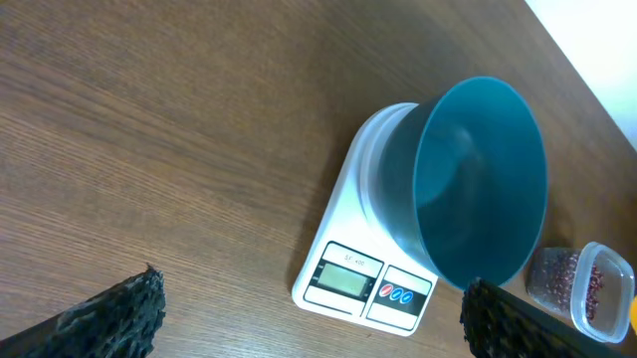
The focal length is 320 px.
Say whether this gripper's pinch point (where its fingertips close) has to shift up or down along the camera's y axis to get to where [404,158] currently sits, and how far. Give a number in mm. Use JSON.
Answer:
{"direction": "up", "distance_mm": 49}

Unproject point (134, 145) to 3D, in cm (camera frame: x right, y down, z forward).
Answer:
(-12.7, -2.4, 22.2)

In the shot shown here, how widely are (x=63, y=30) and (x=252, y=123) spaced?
13.3 cm

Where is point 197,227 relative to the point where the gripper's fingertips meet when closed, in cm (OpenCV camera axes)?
(-9.1, 0.2, 14.8)

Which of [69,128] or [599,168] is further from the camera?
[599,168]

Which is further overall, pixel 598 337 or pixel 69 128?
pixel 598 337

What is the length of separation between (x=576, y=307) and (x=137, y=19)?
0.553m

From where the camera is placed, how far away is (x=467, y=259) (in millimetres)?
296

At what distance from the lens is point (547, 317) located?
0.070 metres

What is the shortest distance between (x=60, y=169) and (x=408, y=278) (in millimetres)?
299

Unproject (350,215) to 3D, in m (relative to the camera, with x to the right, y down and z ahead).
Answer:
(0.028, 0.031, 0.284)

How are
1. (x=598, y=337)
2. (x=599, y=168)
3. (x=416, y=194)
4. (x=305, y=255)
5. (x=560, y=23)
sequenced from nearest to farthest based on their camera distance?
(x=305, y=255) < (x=416, y=194) < (x=598, y=337) < (x=560, y=23) < (x=599, y=168)

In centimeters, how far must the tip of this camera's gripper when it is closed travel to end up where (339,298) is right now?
20.6

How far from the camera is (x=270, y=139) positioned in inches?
10.66

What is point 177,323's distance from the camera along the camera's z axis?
9.31 inches

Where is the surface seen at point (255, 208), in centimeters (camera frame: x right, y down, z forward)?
(-5.2, 2.3, 26.5)

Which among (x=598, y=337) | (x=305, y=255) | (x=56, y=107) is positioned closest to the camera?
(x=56, y=107)

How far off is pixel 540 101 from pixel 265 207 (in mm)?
462

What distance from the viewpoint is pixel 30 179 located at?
7.64 inches

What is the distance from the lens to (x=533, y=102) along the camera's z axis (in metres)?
0.477

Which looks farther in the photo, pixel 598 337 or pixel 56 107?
pixel 598 337

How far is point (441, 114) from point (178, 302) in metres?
0.269

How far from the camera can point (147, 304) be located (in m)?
0.086

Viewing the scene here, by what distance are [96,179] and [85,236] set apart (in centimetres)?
3.7

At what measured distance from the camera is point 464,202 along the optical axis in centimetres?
33.1

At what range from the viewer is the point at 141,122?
22.4cm

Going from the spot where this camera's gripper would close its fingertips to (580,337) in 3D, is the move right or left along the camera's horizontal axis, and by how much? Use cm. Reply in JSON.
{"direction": "right", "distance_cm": 5.2}
